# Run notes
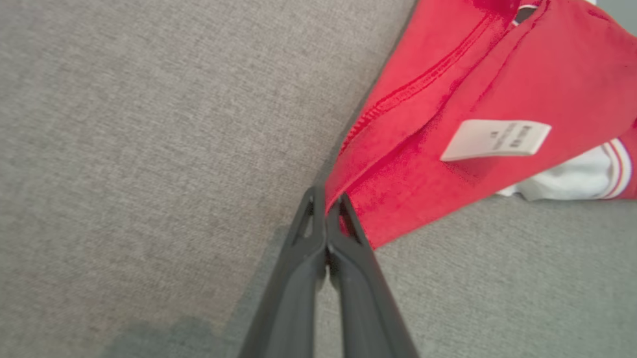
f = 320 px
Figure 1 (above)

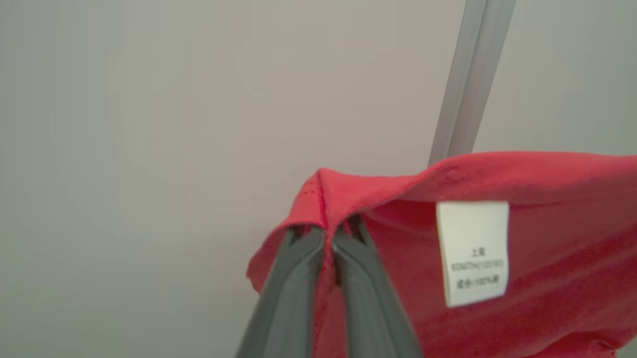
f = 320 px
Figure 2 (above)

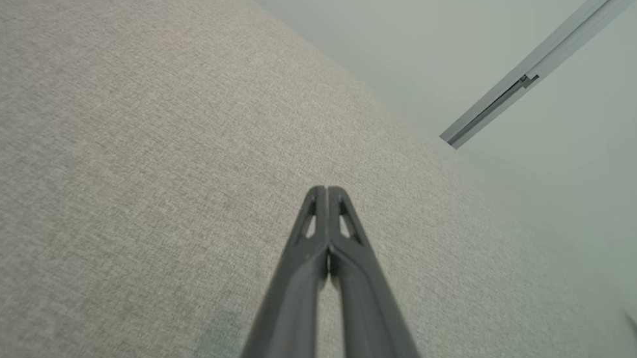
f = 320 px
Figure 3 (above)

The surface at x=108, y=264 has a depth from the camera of fourteen centimetres.
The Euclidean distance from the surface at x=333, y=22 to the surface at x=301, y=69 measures forty-one centimetres.
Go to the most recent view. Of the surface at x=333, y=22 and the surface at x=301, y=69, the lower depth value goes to the surface at x=301, y=69.
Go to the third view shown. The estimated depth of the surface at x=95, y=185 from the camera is sixteen centimetres.
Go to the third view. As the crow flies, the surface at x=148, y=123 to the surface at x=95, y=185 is five centimetres.
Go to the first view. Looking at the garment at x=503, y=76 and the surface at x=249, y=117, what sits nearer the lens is the surface at x=249, y=117.
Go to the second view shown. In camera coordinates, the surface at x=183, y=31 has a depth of twenty-seven centimetres.
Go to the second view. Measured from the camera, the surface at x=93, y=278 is thirty-four centimetres away.
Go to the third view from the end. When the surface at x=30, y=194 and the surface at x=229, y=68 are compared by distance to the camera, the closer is the surface at x=30, y=194.
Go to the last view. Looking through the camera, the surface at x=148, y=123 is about nineteen centimetres away.
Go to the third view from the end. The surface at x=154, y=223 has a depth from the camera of twelve centimetres.
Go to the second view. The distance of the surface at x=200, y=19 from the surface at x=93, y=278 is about twenty-nine centimetres.
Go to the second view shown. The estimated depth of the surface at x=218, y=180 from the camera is thirty-four centimetres.
